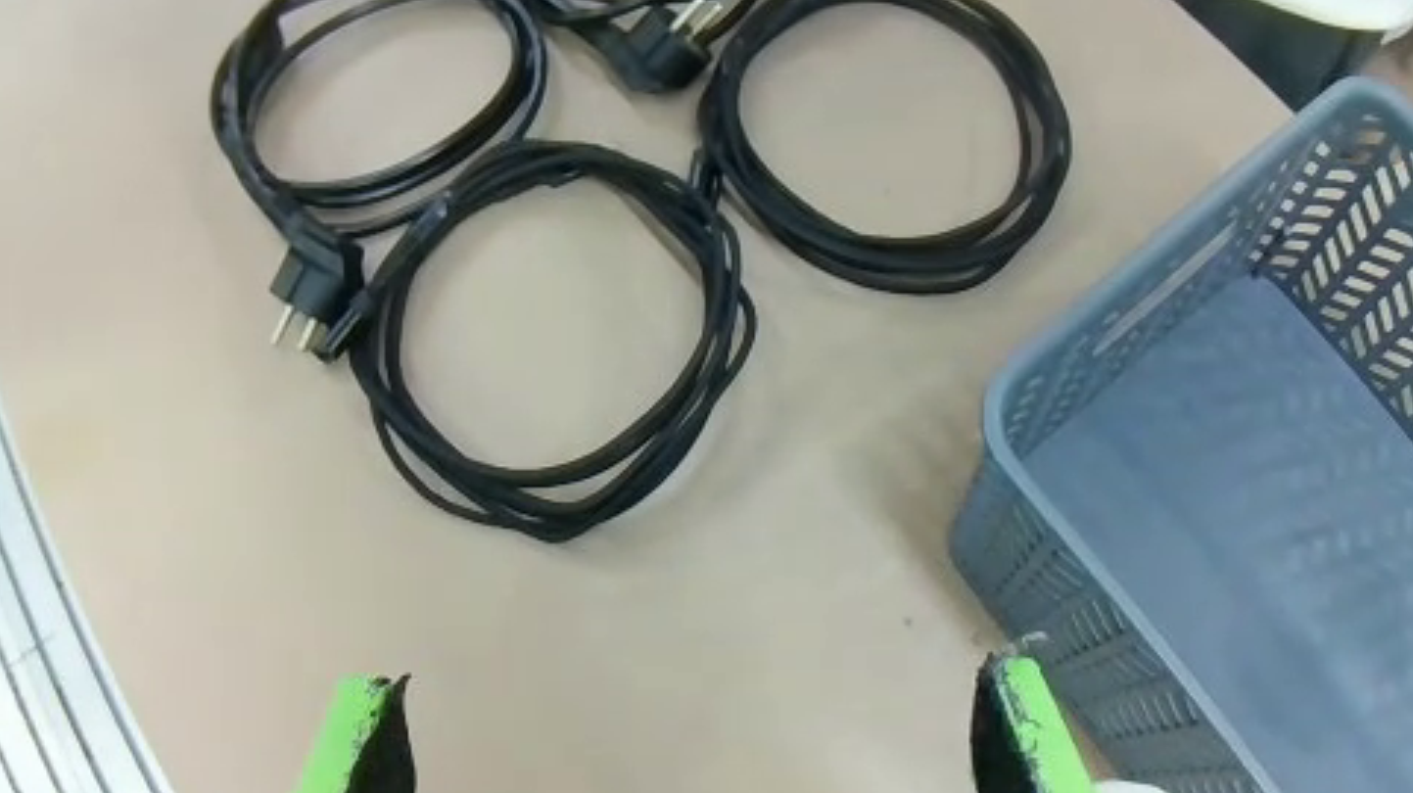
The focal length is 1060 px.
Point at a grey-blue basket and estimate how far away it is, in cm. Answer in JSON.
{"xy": [1296, 497], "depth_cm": 38.9}
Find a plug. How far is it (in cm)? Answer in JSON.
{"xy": [662, 51], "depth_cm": 45.4}
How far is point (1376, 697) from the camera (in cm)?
35.5
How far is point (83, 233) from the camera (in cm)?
47.5
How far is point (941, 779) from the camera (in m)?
0.362
